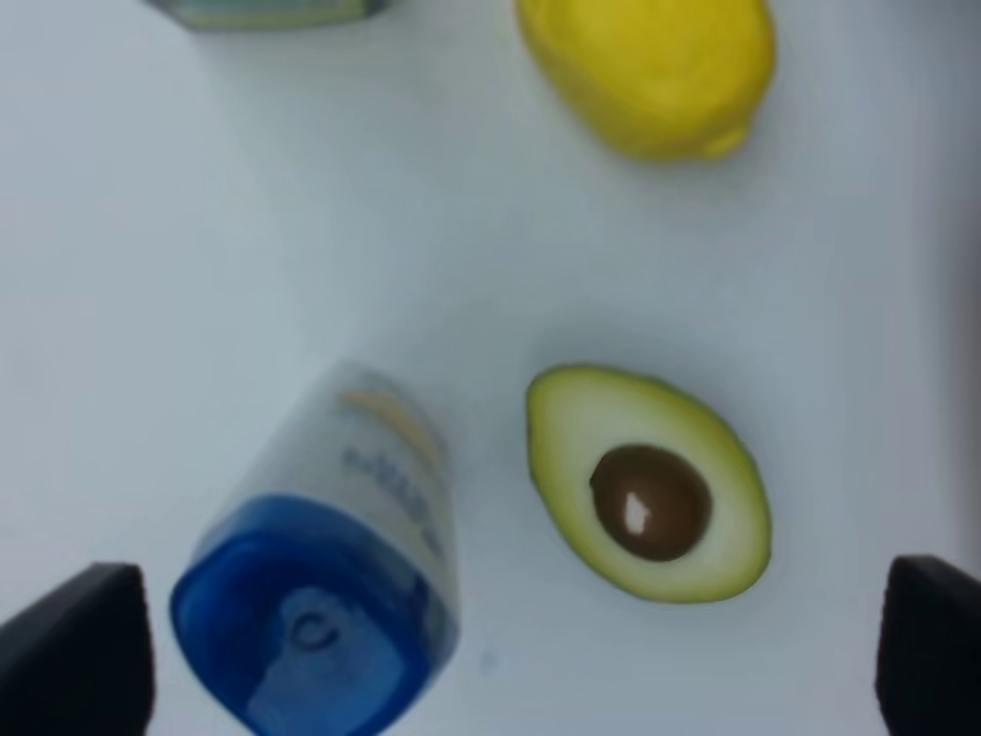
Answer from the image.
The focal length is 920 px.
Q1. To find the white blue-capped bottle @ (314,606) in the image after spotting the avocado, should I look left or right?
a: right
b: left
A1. b

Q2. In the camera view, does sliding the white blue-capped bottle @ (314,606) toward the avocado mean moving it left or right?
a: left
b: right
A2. b

